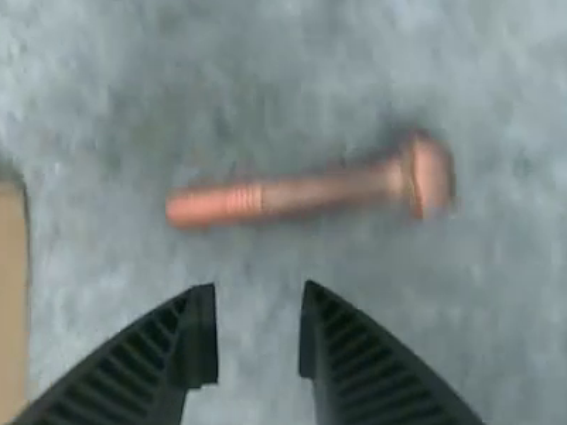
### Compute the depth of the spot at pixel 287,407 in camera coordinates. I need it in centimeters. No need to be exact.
18 centimetres.

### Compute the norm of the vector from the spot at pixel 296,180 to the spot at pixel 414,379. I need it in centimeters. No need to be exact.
7 centimetres.

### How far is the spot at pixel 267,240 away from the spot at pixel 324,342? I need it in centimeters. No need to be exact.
6 centimetres.

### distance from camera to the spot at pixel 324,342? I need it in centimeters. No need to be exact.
12 centimetres.

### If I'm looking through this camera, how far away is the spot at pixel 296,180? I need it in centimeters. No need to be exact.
16 centimetres.

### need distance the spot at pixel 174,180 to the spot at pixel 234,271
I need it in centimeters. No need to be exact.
3 centimetres.

